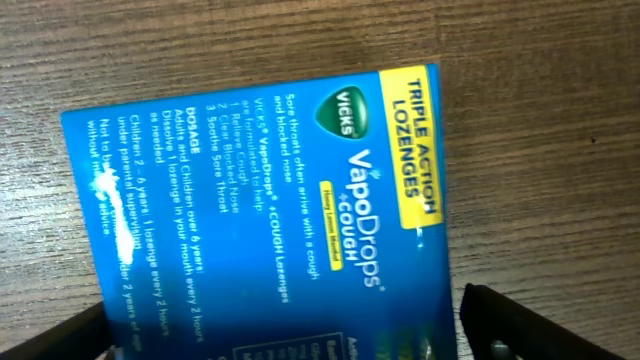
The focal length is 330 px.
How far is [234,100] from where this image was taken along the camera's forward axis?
0.218 feet

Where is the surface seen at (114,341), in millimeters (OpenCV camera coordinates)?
(-45, 36, 71)

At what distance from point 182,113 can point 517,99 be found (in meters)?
0.101

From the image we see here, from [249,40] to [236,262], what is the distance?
0.213ft

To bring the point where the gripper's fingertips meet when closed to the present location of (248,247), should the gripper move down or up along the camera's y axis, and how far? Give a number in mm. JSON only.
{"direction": "up", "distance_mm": 20}

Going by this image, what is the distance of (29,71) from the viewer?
3.63 inches

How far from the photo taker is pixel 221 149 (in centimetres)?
6.7

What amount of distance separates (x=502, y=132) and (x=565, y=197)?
0.104ft

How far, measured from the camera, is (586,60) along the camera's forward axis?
105 millimetres

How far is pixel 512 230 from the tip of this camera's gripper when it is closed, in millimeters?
69

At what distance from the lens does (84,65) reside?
0.093 meters

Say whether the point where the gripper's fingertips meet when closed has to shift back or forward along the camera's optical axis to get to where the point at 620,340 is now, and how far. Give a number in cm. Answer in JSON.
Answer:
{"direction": "forward", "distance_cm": 1.9}

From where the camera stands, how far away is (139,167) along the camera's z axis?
0.220ft

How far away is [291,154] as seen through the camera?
6.8 cm

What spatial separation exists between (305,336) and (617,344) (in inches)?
4.68

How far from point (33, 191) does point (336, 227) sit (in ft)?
0.302

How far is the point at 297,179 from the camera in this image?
6.8 centimetres

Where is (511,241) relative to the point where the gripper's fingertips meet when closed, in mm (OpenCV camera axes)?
(65, -14, 13)

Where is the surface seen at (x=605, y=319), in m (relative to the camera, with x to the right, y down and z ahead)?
(0.101, 0.049, 0.113)

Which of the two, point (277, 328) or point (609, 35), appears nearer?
point (277, 328)

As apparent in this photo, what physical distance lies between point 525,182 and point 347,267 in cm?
7.5

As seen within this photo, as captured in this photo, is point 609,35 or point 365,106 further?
point 609,35

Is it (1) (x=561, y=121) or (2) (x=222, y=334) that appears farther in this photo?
(1) (x=561, y=121)

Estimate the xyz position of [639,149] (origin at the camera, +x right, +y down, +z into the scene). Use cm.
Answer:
(10.9, -1.0, 10.9)

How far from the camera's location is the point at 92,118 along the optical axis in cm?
6.6
